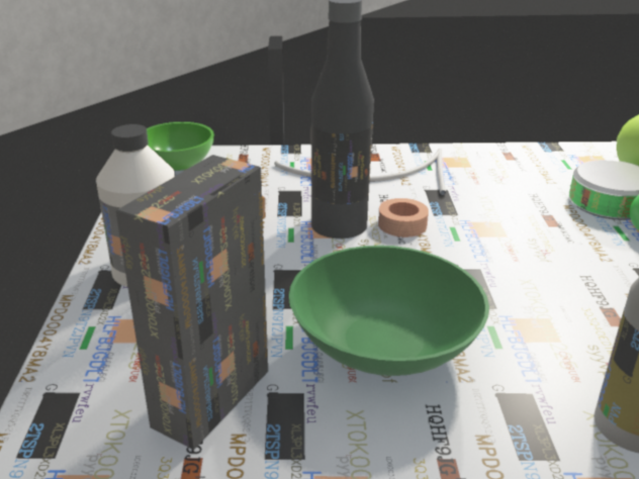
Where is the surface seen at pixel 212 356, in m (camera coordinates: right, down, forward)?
(-0.071, 0.078, 0.458)

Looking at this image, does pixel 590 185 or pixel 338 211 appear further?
pixel 590 185

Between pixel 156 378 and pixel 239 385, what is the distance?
7.1 cm

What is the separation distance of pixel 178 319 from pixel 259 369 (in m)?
0.128

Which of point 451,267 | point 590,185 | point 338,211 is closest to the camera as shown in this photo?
point 451,267

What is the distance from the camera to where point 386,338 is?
57.2 cm

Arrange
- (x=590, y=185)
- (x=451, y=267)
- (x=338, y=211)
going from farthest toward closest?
(x=590, y=185)
(x=338, y=211)
(x=451, y=267)

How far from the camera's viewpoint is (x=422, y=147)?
3.024ft

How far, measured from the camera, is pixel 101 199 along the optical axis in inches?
23.69

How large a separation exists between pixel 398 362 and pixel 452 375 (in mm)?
75

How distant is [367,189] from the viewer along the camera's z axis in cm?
70.6

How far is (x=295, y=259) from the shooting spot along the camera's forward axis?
2.235ft

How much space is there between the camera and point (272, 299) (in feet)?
2.042

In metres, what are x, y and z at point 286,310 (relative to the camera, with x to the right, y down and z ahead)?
(-0.029, 0.062, 0.608)

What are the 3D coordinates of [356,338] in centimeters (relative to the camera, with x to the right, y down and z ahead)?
(3.0, 8.1, 57.1)

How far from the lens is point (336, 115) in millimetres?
649

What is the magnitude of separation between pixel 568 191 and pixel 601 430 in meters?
0.381

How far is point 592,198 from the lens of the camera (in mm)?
752

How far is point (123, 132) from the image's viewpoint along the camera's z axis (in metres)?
0.587

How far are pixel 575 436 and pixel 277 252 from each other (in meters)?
0.322

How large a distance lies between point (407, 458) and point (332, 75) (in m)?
0.347
